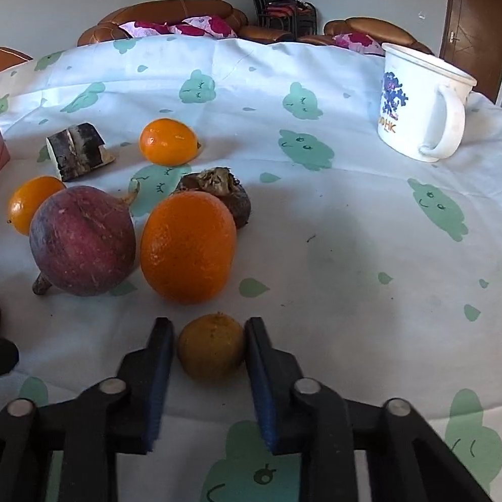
For the small dull-orange round fruit at x=211, y=345 and the white printed mug to be equally far from the camera by moving only the small dull-orange round fruit at x=211, y=345, should the small dull-orange round fruit at x=211, y=345 go toward the camera or away from the camera?
Answer: Away from the camera
Does reaching the white printed mug with the camera take a longer move than reaching the small dull-orange round fruit at x=211, y=345?
Answer: Yes
After the wrist spins the camera half a turn around its viewing axis, where would the white printed mug be relative to the small dull-orange round fruit at x=211, y=345: left or right?
Answer: Left
After turning the printed photo 180 degrees, which side of the small dull-orange round fruit at x=211, y=345 is the white printed mug on, right or left?
Answer: Left
